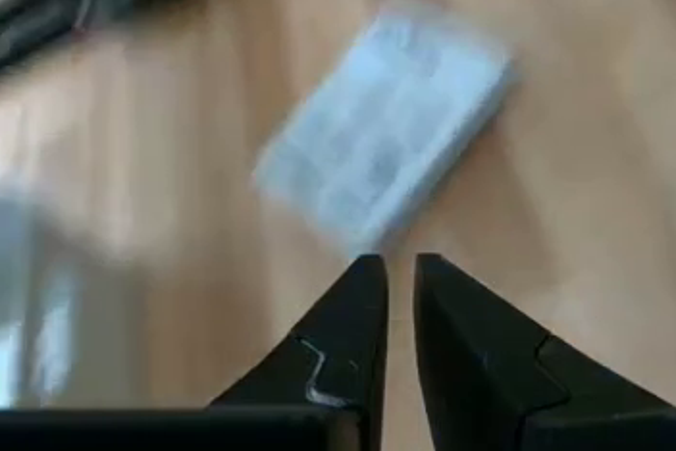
**Question:** What's the end-to-end length of the small white charger block at column 368, row 145 (mm)? Roughly is fine.
**Answer:** 129 millimeters.

